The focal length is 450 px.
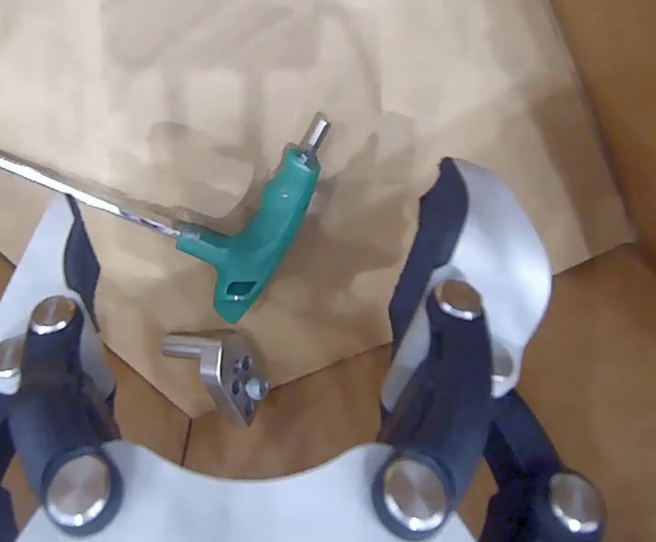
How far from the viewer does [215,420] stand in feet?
0.771

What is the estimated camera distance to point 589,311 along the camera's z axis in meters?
0.175

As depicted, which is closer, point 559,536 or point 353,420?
point 559,536

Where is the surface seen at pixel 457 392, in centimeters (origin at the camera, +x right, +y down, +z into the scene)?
(2.0, 1.9, 7.8)

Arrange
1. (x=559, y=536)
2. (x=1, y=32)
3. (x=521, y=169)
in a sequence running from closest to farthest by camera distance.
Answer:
(x=559, y=536) → (x=1, y=32) → (x=521, y=169)

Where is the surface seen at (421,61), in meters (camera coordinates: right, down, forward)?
(0.029, -0.064, 0.131)

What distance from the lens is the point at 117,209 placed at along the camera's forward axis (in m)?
0.157

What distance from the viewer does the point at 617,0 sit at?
93 mm

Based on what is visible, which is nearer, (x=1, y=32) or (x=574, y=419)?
(x=1, y=32)

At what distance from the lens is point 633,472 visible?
0.466 feet

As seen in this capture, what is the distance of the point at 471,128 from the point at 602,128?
0.040 meters

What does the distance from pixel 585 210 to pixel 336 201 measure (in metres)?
0.091

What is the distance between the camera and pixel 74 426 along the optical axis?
0.227ft

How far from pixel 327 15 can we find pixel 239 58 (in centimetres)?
3.0

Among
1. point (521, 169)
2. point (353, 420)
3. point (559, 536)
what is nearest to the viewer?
point (559, 536)

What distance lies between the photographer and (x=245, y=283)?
17.1 centimetres

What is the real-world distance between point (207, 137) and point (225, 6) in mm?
43

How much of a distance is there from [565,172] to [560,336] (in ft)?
0.194

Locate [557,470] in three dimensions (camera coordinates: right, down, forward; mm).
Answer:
(40, 34, 88)

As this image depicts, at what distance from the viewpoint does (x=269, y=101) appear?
0.136m

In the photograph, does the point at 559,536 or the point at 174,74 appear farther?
the point at 174,74

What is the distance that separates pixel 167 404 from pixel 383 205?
0.503 ft

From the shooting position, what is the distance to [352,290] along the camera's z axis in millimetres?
189
